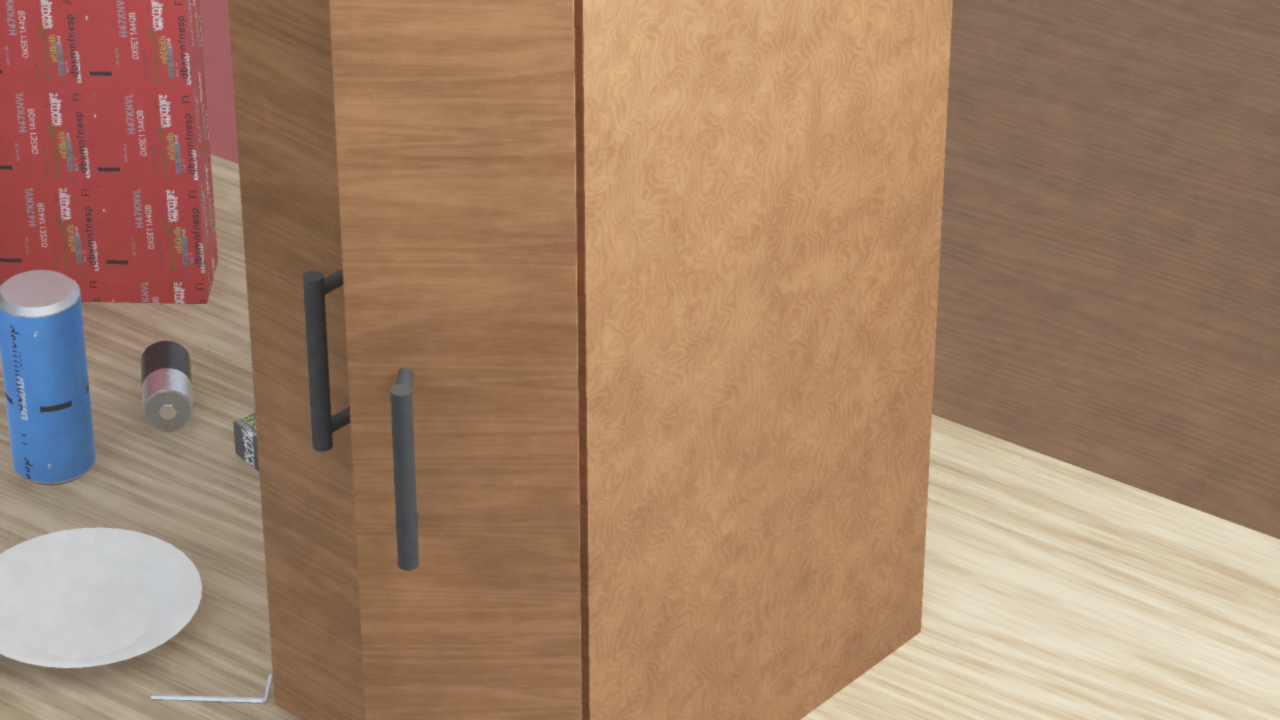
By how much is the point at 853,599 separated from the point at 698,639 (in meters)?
0.148

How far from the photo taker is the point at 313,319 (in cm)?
196.2

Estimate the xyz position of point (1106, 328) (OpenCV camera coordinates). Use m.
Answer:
(0.518, -0.035, 4.164)

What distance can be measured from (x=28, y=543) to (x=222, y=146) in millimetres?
1726

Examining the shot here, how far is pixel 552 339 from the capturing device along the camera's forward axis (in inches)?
74.07

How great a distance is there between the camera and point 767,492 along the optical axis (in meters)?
2.080

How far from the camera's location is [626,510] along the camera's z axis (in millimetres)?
1980

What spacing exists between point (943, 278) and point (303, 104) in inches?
93.00

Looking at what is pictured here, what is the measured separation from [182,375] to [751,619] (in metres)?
0.517

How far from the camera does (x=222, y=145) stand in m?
4.003

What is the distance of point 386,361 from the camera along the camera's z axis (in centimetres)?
188.9

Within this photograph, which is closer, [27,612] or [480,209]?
[480,209]

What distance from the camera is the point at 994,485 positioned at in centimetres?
240.2

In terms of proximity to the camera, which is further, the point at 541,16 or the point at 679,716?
the point at 679,716

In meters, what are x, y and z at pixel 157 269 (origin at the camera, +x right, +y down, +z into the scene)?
(-0.331, -0.062, 2.573)

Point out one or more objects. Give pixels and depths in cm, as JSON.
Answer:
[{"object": "battery", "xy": [166, 386], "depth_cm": 244.0}, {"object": "can", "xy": [46, 377], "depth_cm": 235.4}]

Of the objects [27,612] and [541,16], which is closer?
[541,16]

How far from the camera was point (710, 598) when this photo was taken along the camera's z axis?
6.807 ft
